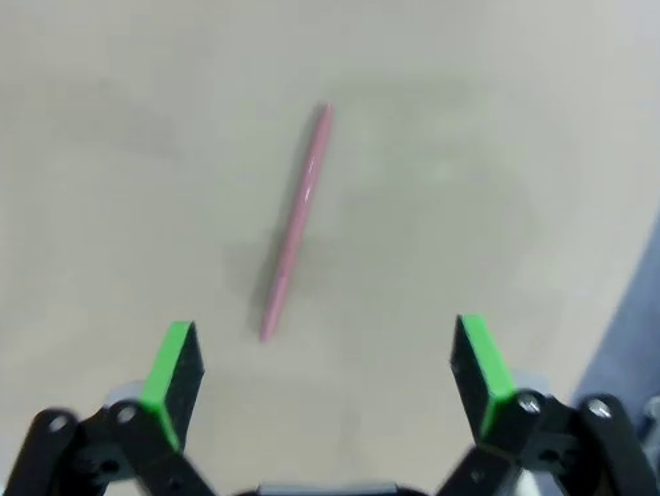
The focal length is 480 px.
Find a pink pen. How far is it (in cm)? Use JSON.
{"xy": [303, 199], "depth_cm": 26.5}
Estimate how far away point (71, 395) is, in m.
0.276
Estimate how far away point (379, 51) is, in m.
0.260
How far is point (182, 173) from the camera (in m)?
0.260
